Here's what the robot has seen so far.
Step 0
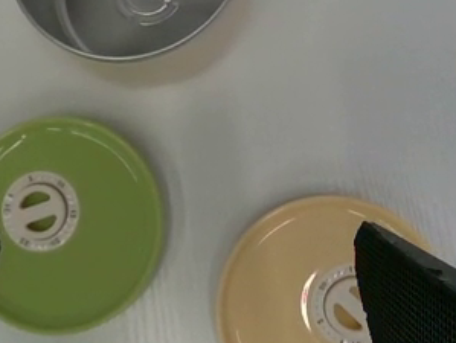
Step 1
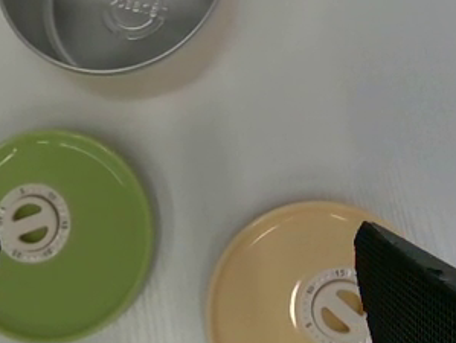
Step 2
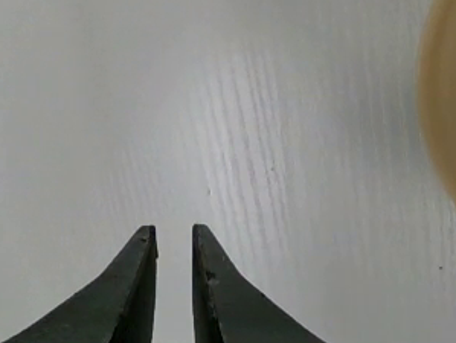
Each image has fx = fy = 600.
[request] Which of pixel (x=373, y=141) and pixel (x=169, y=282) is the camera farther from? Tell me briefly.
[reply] Pixel (x=169, y=282), I'd say.
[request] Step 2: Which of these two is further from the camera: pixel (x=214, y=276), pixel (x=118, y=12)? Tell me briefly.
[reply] Farther: pixel (x=118, y=12)
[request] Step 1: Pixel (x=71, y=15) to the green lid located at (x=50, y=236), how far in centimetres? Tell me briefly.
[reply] Approximately 12.6 cm.
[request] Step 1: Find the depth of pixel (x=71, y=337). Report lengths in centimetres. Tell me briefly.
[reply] About 31.0 cm from the camera.
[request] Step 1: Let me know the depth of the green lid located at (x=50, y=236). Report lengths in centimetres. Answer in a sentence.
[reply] The green lid located at (x=50, y=236) sits about 31.8 cm away.
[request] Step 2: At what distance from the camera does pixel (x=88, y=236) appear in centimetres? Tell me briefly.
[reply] 28.5 cm.
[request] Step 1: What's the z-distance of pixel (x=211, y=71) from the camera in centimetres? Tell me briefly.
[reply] Somewhere near 33.5 cm.
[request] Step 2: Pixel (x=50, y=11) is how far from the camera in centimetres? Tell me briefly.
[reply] 25.6 cm.
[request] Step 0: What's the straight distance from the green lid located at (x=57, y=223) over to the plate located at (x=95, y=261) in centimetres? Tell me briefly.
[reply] About 2.9 cm apart.
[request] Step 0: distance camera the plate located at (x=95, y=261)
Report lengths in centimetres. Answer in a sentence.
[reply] That's 31.1 cm.
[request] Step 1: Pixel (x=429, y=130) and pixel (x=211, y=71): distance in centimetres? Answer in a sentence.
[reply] I get 12.2 cm.
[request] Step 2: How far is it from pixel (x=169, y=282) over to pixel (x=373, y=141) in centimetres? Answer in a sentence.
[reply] My estimate is 11.5 cm.
